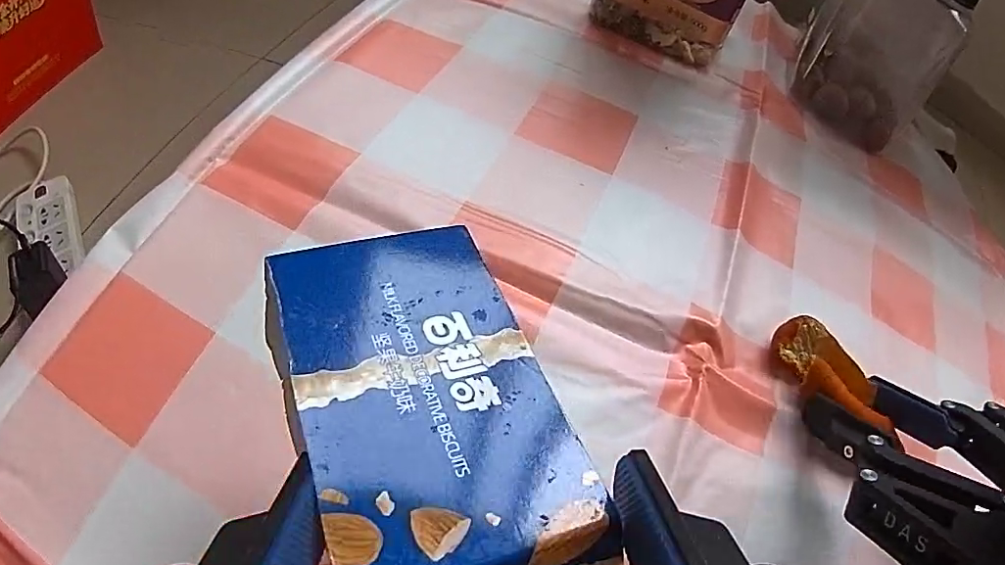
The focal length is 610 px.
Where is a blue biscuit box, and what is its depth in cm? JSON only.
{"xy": [473, 537], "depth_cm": 10.2}
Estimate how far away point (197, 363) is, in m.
0.216
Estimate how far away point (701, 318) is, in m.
0.259
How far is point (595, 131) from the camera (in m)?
0.315
